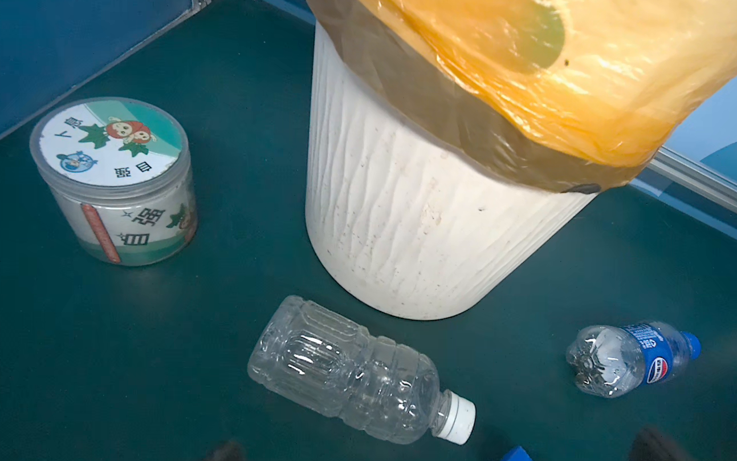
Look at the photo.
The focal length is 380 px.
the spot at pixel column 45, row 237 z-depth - 13in
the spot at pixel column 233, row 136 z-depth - 16in
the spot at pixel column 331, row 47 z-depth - 8in
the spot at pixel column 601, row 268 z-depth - 17in
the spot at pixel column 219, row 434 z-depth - 11in
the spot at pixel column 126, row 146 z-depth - 11in
